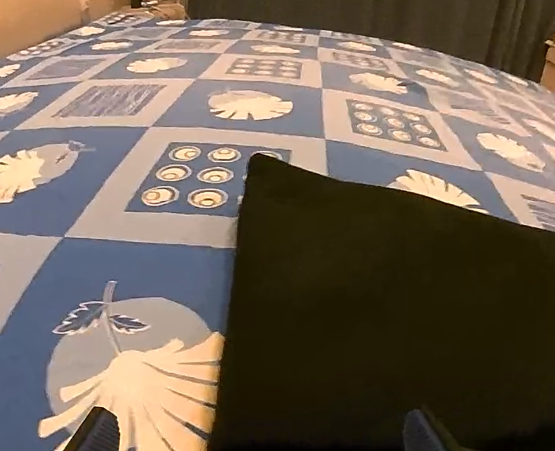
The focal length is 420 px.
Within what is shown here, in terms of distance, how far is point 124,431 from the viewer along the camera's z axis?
0.186m

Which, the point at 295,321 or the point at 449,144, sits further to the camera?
the point at 449,144

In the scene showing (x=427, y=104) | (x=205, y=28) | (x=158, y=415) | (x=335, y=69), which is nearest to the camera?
(x=158, y=415)

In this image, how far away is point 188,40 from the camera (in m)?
1.082

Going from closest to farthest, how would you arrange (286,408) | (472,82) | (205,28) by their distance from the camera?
(286,408)
(472,82)
(205,28)

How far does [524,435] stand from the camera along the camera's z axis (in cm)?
16.4

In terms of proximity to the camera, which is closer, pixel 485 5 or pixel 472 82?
pixel 472 82

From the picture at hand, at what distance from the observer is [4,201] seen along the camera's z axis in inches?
14.40

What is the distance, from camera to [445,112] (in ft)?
2.423

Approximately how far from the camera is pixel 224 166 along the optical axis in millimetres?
442

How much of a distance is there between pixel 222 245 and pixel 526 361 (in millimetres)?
235

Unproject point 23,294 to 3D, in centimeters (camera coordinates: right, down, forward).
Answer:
(-18.7, 4.4, 26.1)

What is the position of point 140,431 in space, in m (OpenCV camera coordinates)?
(-0.072, 0.105, 0.188)

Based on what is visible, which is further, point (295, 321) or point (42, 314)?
point (42, 314)

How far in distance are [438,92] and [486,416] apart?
0.844 m

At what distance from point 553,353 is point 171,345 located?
23.7cm

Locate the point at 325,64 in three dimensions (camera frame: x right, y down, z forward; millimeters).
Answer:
(111, -377, 908)

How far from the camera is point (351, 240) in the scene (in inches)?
10.45

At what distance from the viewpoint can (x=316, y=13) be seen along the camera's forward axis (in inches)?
104.02

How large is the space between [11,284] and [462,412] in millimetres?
315

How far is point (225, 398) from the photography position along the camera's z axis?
0.174 meters

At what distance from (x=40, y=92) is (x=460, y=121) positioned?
2.571 feet

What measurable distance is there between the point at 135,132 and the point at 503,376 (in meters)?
0.489
